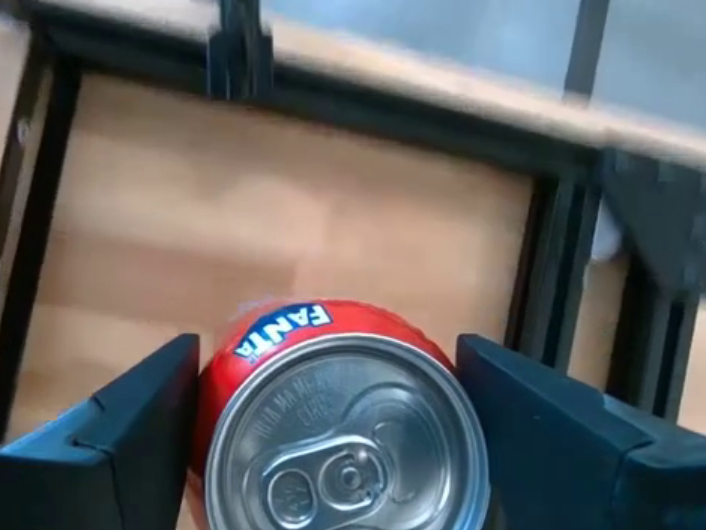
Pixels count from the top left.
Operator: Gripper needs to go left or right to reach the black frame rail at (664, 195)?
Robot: right
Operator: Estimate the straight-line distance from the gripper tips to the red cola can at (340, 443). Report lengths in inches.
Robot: approx. 0.9 in
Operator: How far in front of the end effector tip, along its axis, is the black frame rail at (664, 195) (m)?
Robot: approx. 0.114 m
